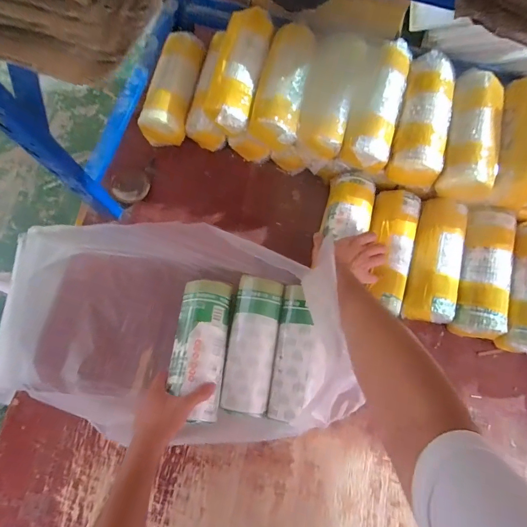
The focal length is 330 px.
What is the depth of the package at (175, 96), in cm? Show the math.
Opposite edges: (184, 31), (156, 147)
Real span ≈ 26.5 cm
Span in the image = √((184 - 156)² + (147 - 31)²) = 119 px
Depth = focal length × real span / span in the image = 330 × 26.5 / 119 = 73.5 cm
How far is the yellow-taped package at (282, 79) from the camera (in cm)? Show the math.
Opposite edges: (297, 23), (270, 152)
Real span ≈ 27.0 cm
Span in the image = √((297 - 270)² + (152 - 23)²) = 132 px
Depth = focal length × real span / span in the image = 330 × 27.0 / 132 = 67.5 cm
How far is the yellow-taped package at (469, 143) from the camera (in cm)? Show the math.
Opposite edges: (487, 71), (461, 201)
Real span ≈ 25.7 cm
Span in the image = √((487 - 461)² + (201 - 71)²) = 133 px
Depth = focal length × real span / span in the image = 330 × 25.7 / 133 = 63.8 cm
